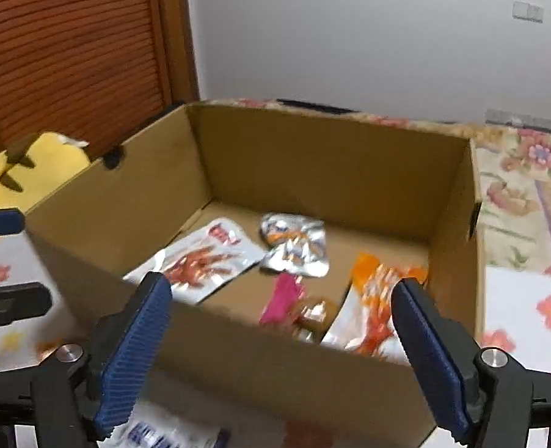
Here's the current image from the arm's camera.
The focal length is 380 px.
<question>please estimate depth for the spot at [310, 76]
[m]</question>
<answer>It's about 2.031 m away.</answer>
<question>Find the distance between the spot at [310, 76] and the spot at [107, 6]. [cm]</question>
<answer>About 135.7 cm.</answer>
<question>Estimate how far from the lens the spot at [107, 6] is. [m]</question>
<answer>Depth: 0.893 m.</answer>
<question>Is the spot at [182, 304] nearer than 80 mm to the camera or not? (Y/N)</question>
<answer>N</answer>
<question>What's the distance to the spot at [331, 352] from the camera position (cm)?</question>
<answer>About 15.4 cm from the camera.</answer>
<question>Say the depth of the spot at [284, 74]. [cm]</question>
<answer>208.1 cm, roughly.</answer>
